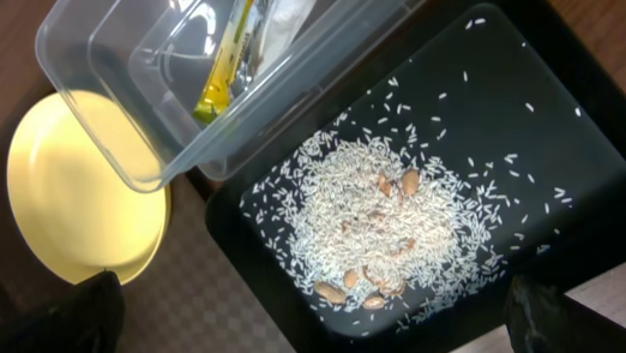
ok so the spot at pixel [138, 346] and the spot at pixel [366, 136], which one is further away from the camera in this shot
spot at pixel [138, 346]
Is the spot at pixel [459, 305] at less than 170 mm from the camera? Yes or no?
no
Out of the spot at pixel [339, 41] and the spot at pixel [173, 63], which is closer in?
spot at pixel [339, 41]
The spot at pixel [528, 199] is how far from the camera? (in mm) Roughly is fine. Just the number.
268
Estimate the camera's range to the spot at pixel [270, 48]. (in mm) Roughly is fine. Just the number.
276
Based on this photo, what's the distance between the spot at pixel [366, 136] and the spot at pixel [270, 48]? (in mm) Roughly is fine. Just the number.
95
